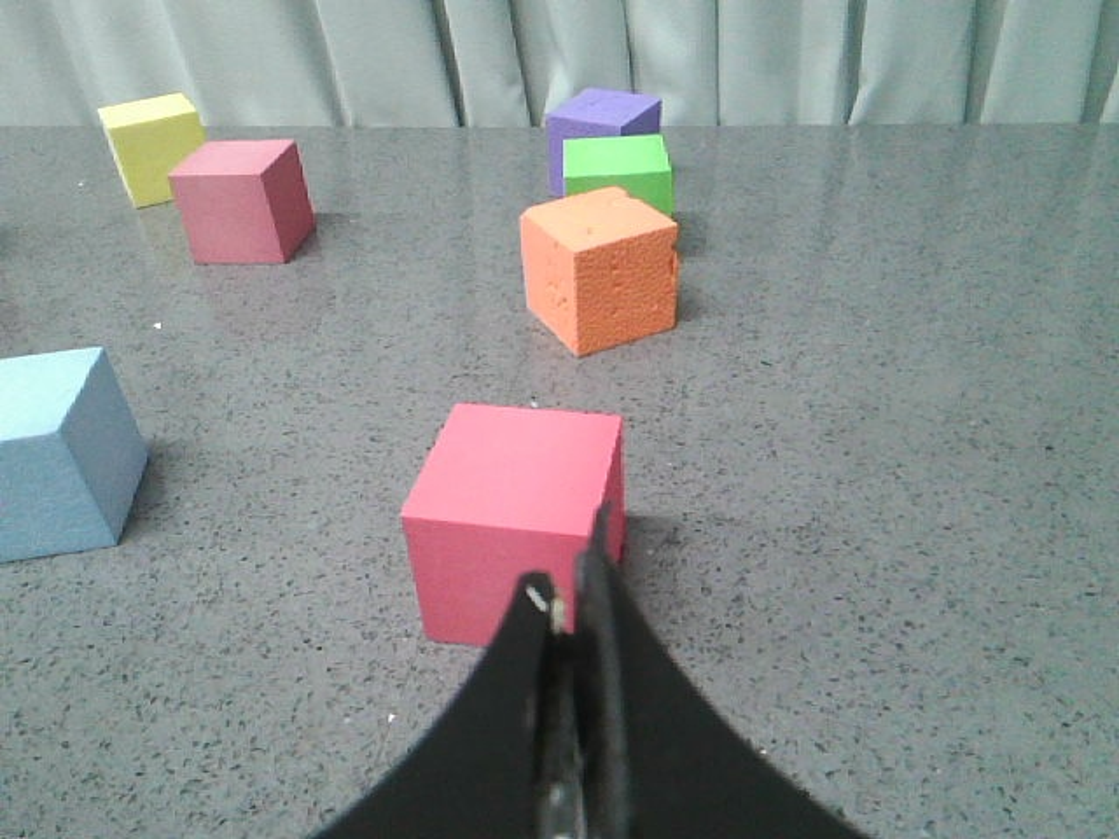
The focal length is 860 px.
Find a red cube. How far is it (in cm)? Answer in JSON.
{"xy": [242, 200], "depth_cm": 52.9}
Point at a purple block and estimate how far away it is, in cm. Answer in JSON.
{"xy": [600, 112], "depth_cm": 57.8}
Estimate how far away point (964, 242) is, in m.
0.527
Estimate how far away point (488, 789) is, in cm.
6.8
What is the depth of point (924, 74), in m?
0.674
